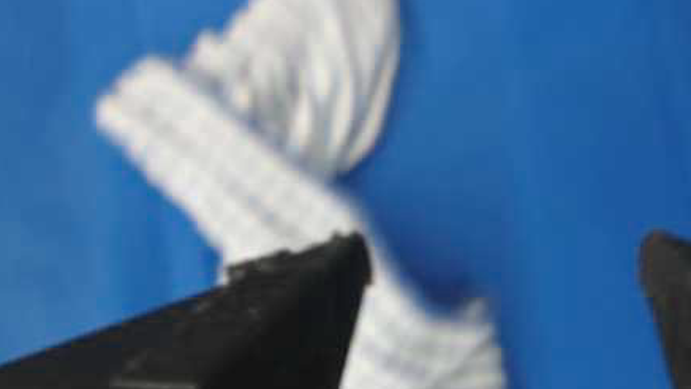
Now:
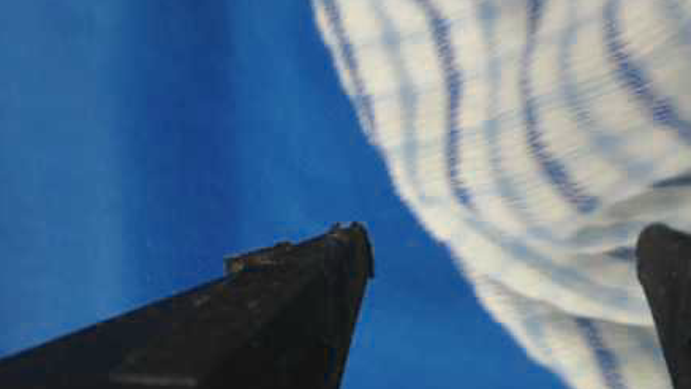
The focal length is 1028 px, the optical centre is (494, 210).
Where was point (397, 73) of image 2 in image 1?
hidden
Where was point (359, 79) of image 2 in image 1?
hidden
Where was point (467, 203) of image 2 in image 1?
out of view
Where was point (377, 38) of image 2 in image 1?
hidden
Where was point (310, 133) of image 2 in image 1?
out of view
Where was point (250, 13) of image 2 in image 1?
hidden
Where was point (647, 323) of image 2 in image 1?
out of view
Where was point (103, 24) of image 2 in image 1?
hidden
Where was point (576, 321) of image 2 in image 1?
out of view
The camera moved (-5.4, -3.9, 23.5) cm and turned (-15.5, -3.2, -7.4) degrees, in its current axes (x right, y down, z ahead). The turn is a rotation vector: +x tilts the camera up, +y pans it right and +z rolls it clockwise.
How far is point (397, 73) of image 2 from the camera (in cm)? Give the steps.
Same point in image 1: hidden, so can't triangulate
Depth by eye ≈ 23.7 cm
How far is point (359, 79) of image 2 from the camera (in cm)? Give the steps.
Same point in image 1: hidden, so can't triangulate
Depth by eye ≈ 23.9 cm
